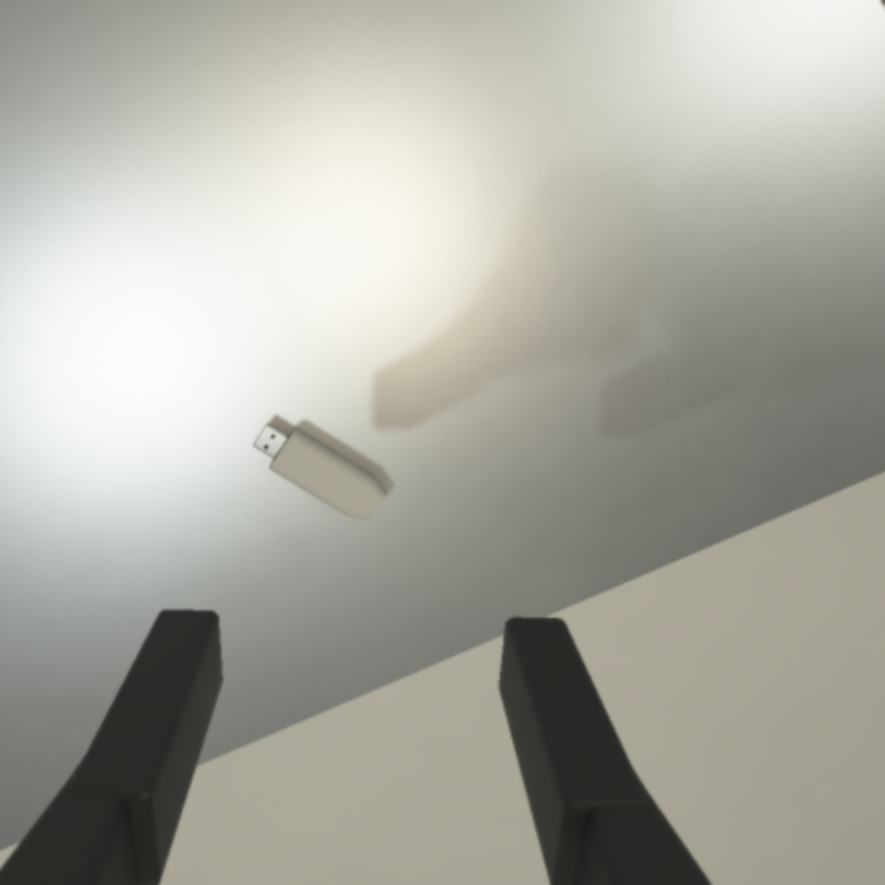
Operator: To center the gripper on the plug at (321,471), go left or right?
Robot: left
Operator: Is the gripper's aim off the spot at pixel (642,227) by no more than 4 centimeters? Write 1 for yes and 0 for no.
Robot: 0
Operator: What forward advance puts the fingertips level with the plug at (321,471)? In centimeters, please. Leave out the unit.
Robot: 7.2
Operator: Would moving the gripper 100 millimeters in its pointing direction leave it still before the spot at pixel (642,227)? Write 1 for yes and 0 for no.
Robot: 0
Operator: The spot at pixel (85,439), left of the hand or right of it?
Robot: left
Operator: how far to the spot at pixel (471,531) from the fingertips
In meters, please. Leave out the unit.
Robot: 0.088
